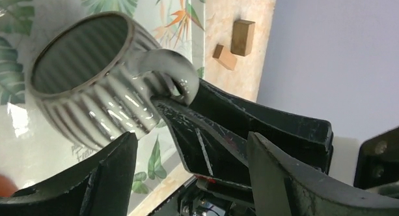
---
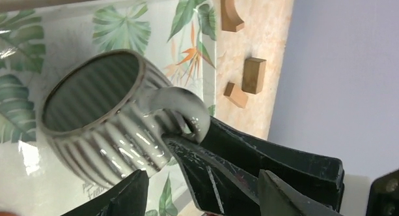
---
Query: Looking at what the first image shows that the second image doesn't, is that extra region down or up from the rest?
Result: Down
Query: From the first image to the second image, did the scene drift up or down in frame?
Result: Down
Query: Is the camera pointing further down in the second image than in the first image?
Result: No
